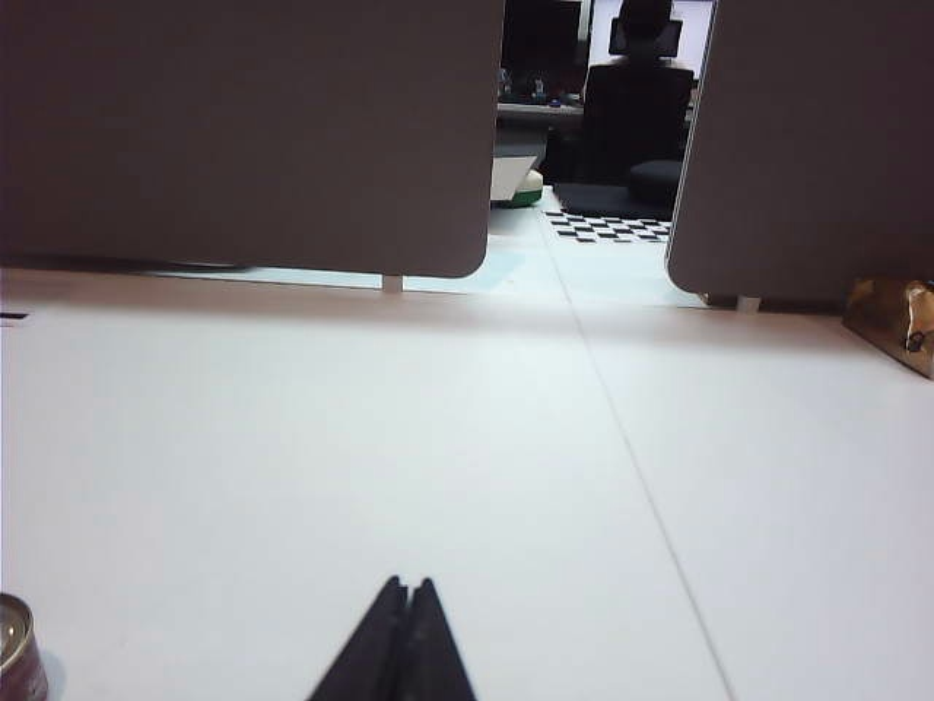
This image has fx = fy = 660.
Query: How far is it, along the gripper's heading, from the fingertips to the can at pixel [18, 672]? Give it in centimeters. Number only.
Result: 8
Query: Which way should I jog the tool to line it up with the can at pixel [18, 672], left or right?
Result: left
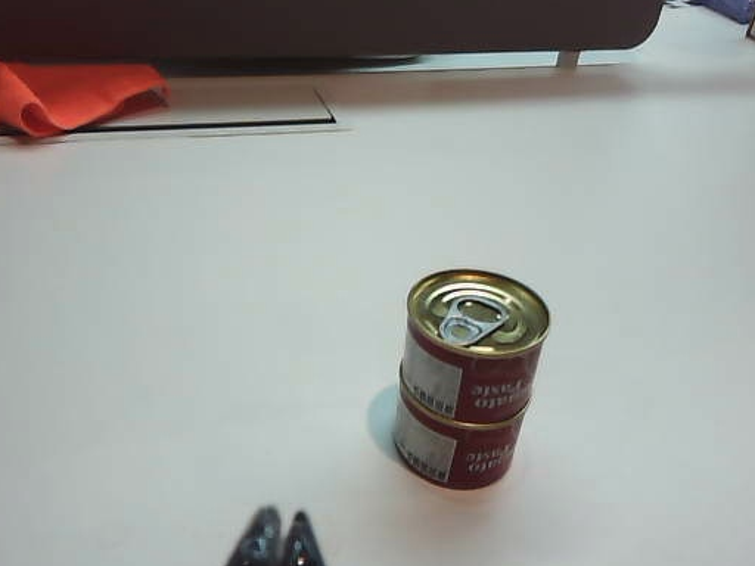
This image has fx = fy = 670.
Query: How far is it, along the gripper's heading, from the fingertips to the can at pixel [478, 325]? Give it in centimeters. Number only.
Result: 14
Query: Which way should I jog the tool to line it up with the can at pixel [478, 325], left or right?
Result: right
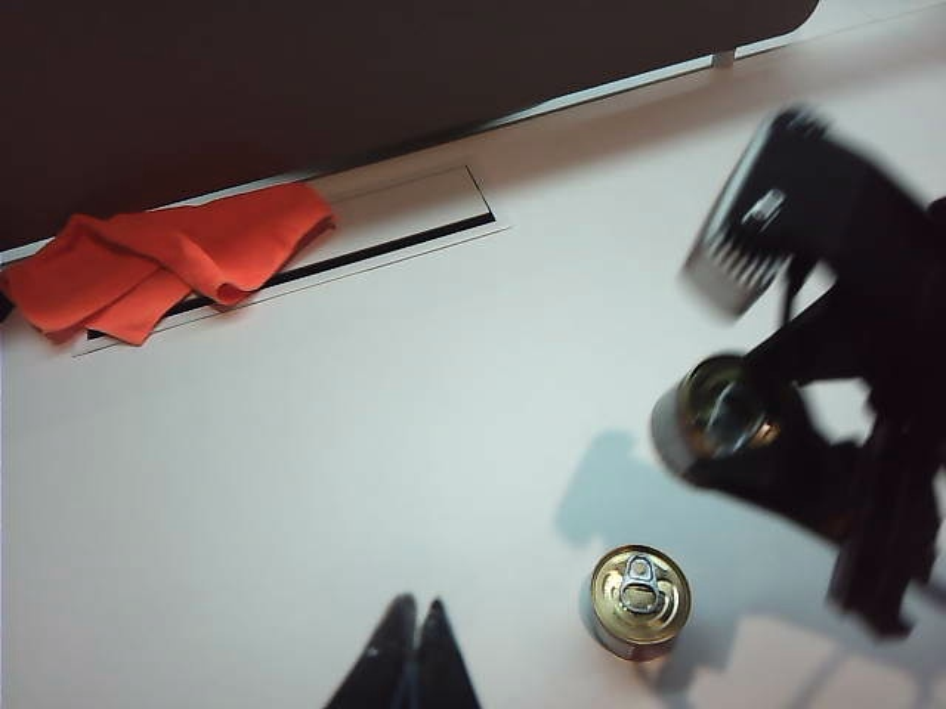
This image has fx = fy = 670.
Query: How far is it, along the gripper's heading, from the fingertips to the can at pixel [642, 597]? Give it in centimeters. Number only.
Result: 17
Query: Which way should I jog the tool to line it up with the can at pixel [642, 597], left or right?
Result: right
